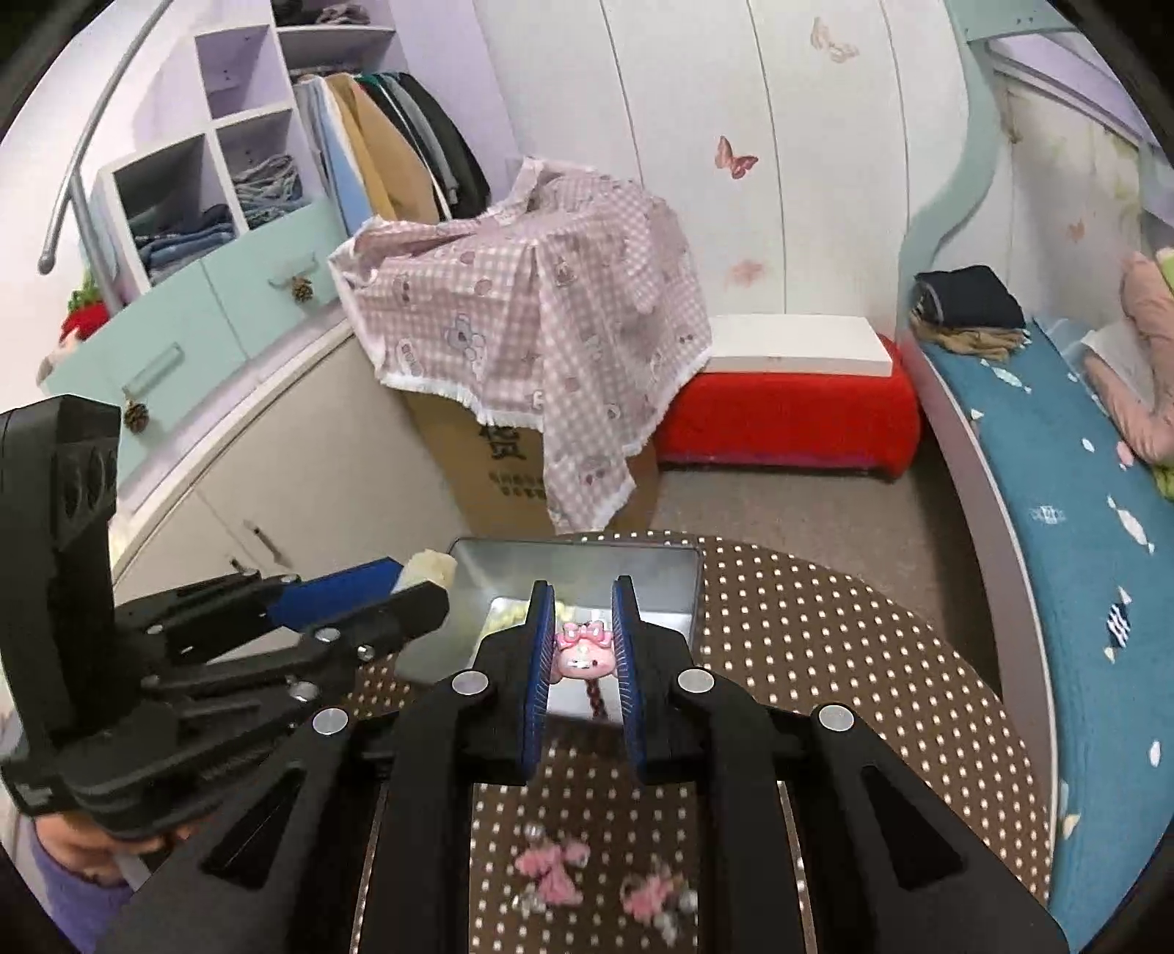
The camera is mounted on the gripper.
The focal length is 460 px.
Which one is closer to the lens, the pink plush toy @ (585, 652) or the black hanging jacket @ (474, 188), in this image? pink plush toy
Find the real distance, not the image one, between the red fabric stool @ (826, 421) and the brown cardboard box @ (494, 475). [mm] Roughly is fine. 877
